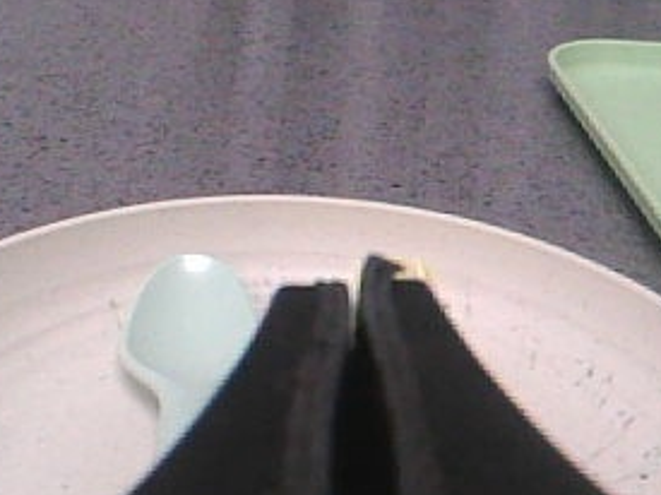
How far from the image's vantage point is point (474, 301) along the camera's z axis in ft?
1.011

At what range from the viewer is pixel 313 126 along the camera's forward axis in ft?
1.453

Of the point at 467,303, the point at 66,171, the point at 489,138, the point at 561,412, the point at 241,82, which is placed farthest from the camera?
the point at 241,82

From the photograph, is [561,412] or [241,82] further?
[241,82]

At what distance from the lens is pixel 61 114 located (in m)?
0.435

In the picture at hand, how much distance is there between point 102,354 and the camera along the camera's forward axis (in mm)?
290

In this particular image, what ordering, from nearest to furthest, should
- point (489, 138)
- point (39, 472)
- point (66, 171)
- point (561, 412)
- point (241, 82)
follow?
1. point (39, 472)
2. point (561, 412)
3. point (66, 171)
4. point (489, 138)
5. point (241, 82)

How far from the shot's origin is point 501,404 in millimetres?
95

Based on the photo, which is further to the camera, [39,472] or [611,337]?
[611,337]

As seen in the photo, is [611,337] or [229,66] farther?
[229,66]

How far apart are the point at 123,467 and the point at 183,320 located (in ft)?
0.146

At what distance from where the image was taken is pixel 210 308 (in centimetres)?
29.7

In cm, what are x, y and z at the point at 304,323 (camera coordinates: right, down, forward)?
(-0.2, 0.7, 11.0)

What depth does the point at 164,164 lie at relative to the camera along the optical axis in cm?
40.3

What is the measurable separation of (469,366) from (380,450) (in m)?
0.011

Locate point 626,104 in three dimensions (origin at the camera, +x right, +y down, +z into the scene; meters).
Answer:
(0.122, -0.058, 0.480)

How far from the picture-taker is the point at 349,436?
0.113 meters

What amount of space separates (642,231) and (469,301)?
9.8 centimetres

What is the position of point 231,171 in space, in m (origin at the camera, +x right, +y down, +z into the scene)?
(-0.034, -0.026, 0.401)

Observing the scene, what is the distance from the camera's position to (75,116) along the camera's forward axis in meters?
0.434

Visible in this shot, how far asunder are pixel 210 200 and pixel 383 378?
218mm

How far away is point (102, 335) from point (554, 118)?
0.234 meters

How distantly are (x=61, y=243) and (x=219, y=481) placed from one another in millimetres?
220
